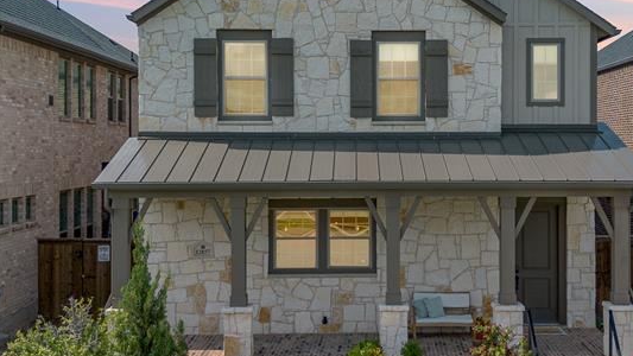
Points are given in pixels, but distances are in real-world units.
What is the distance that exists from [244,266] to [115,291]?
7.58 feet

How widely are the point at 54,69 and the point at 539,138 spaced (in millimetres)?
11903

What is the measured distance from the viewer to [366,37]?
1466 centimetres

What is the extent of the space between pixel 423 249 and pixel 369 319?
1.71 m

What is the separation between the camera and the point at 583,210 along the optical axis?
14.7 metres

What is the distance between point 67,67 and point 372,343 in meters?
12.0

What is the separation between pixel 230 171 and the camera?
44.4ft

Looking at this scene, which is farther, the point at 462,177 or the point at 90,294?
the point at 90,294

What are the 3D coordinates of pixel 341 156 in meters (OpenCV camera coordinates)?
(0.47, -0.41, 13.96)

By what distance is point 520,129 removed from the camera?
49.8 ft

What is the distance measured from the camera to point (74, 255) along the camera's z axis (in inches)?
693

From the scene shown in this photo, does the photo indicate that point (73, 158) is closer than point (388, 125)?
No

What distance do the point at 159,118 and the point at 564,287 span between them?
28.6ft

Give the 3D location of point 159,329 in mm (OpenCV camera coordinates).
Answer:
(-2347, 2278, 11697)

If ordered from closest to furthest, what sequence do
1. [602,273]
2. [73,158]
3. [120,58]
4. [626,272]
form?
[626,272] < [602,273] < [73,158] < [120,58]

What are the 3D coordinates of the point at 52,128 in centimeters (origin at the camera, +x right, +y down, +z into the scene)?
(-648, -123, 1920)

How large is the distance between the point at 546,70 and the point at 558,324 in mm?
5176

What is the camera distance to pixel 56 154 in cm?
1952

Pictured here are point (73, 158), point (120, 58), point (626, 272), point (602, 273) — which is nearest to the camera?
point (626, 272)

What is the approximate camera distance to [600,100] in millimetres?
24993

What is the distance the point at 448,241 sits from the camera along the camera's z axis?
48.3 ft

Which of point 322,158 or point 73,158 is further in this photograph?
point 73,158

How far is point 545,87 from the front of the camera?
1521 centimetres
